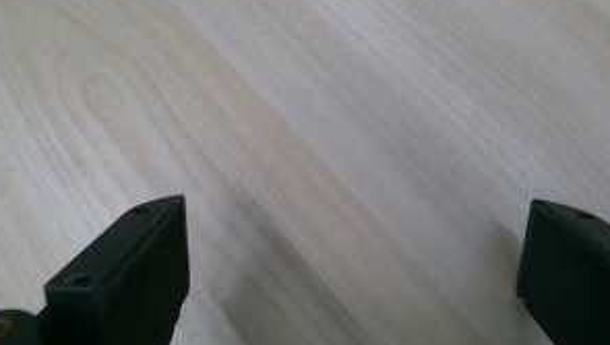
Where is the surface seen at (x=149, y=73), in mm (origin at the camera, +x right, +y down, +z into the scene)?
(-46, -29, 133)

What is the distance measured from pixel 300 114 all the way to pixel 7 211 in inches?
3.53

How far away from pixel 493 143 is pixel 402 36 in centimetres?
3.8

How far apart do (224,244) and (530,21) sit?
100mm

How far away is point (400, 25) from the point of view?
0.409ft

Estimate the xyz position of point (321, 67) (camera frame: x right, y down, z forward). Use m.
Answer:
(0.005, -0.029, 0.125)

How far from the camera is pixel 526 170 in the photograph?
11.0cm

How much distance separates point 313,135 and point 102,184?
6.1 centimetres

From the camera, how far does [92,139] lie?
131mm

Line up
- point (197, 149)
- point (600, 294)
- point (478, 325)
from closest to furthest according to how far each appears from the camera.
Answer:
1. point (600, 294)
2. point (478, 325)
3. point (197, 149)

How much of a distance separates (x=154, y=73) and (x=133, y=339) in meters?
0.09

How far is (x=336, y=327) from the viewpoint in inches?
4.26

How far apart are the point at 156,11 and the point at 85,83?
3.0 cm

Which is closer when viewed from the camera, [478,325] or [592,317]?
[592,317]

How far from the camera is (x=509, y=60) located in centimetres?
11.7

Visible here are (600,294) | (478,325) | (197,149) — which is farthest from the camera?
(197,149)

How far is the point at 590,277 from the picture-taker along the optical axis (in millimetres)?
69

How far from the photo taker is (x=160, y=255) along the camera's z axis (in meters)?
0.08

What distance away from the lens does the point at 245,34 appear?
0.13 meters

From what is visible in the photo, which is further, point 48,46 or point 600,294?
point 48,46

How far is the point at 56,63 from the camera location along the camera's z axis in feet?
0.46

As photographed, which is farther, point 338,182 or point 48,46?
point 48,46

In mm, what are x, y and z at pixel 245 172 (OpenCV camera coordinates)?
(-16, 0, 121)
